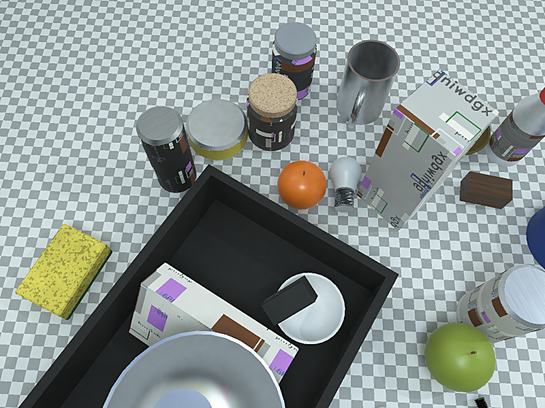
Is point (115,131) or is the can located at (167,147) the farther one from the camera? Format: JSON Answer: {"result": "point (115,131)"}
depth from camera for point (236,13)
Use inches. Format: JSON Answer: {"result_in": 30.7}
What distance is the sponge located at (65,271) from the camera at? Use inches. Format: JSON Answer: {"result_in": 22.3}
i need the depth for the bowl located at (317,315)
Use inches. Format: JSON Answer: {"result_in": 22.7}
